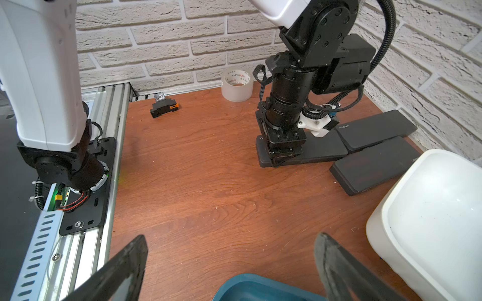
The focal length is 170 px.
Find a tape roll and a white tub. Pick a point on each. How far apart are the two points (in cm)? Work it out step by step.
Tape roll: at (236, 93), depth ≈ 48.3 cm
White tub: at (424, 225), depth ≈ 31.1 cm
Difference across the image ≈ 44.0 cm
Depth difference = 48.3 − 31.1 = 17.2 cm
Total distance = √(difference across the image² + depth difference²) = √(44.0² + 17.2²) = 47.2 cm
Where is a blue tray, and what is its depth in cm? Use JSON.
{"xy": [273, 291], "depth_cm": 21.7}
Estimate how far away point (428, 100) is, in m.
0.41
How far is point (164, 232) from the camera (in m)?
0.31
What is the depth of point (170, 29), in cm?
46.3
